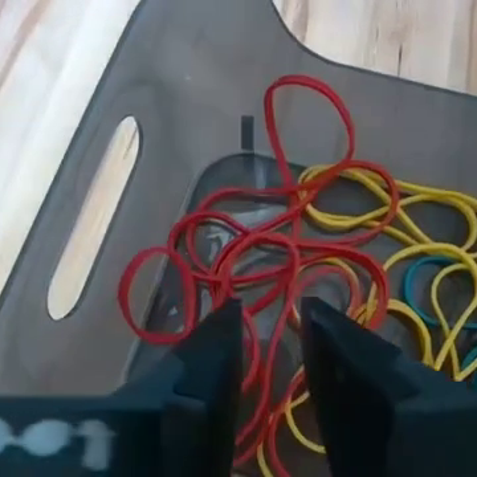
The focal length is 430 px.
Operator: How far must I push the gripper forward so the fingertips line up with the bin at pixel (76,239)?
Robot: 0.07m
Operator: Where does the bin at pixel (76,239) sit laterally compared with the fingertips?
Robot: left: 0.08m
